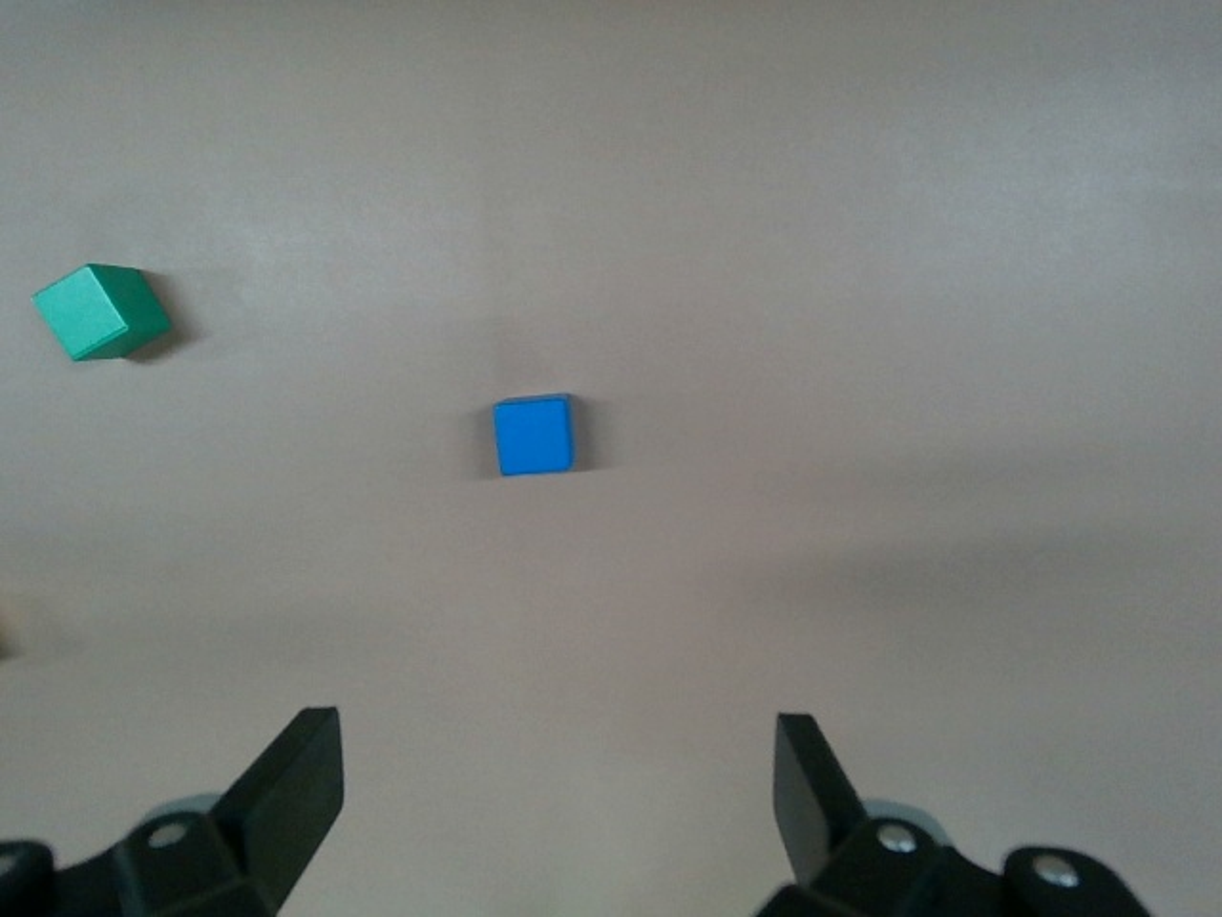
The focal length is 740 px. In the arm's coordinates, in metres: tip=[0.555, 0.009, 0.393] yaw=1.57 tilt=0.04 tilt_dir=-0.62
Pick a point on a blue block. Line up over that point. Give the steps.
Blue block: at (531, 425)
Going straight down, the gripper lands at: (609, 461)
Error right in the image ≈ -0.051 m
Error up in the image ≈ 0.033 m
Image right, in the arm's axes = (cos(yaw), sin(yaw)) = (cos(1.57), sin(1.57)) = (0.001, 1.000)
Image up, in the arm's axes = (-sin(yaw), cos(yaw)) = (-1.000, 0.001)
Move = error right · image right + error up · image up = -0.051 · (0.001, 1.000) + 0.033 · (-1.000, 0.001) = (-0.033, -0.051) m
New position = tip + move = (0.555, 0.009) + (-0.033, -0.051) = (0.522, -0.042) m
Length of the move = √((-0.033)² + (-0.051)²) = 0.061 m
Lined up before the move (within 0.02 m)? 0.061 ≥ 0.02, so no
